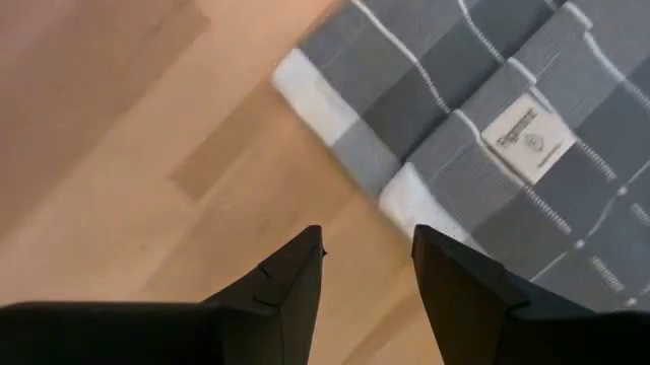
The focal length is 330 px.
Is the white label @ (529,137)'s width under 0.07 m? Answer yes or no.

yes

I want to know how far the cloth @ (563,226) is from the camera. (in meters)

Its depth is about 0.142 m.

